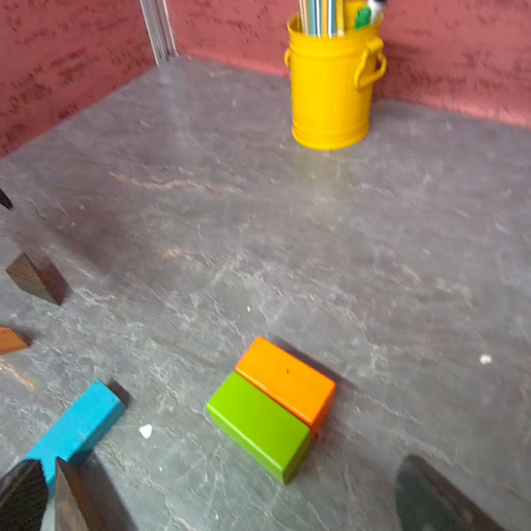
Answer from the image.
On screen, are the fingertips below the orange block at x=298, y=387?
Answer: yes
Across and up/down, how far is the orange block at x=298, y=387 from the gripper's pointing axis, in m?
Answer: right 0.052 m, then down 0.075 m
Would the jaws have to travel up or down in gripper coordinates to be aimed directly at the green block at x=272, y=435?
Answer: down
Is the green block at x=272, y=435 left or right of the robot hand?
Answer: right
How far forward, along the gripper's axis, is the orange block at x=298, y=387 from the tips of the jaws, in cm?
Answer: 11.6 cm
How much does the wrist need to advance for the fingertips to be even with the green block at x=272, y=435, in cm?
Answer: 9.3 cm
